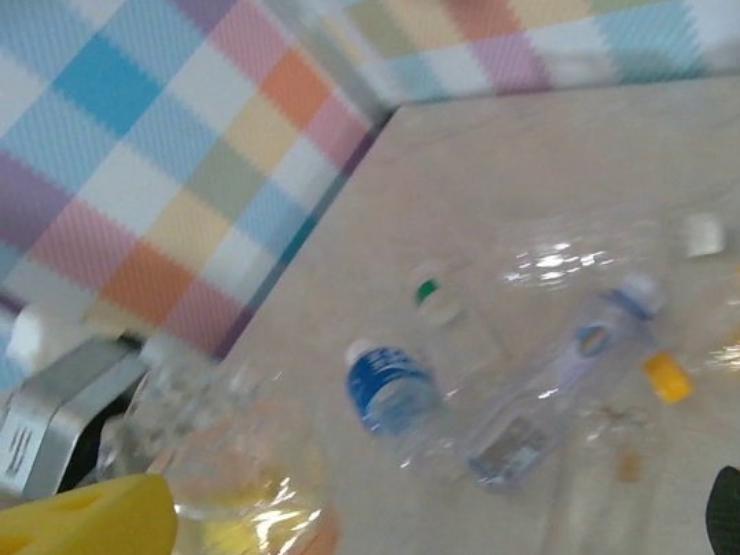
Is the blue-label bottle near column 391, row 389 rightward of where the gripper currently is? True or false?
false
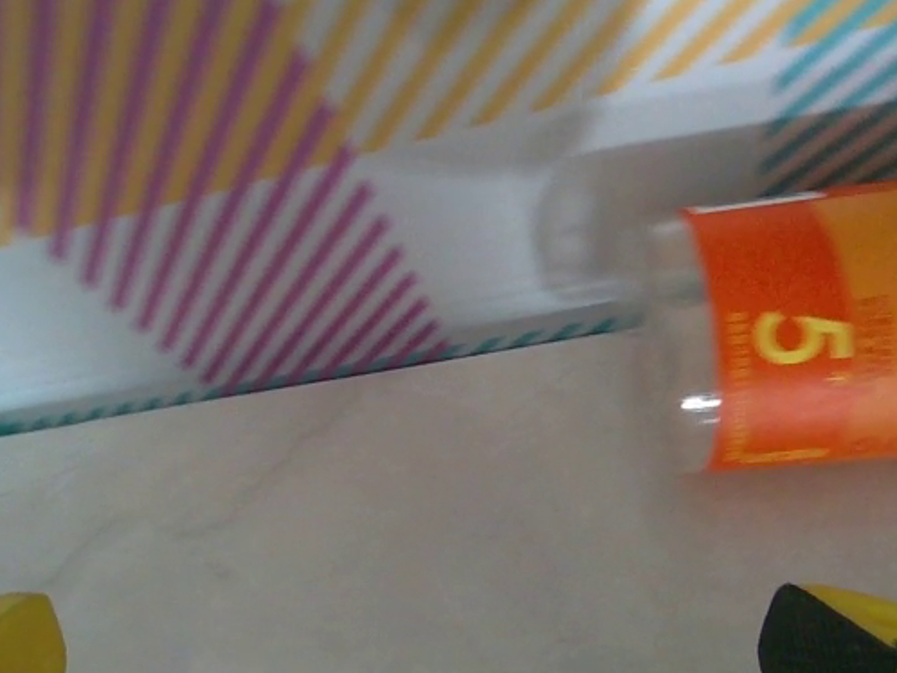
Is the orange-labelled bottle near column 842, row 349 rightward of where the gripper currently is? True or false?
true
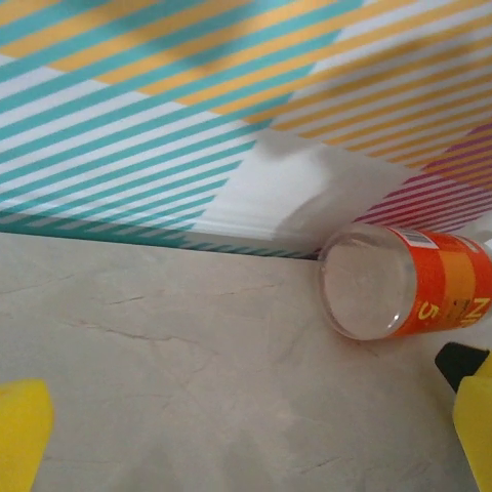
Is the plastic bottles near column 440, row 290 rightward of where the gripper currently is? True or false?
true
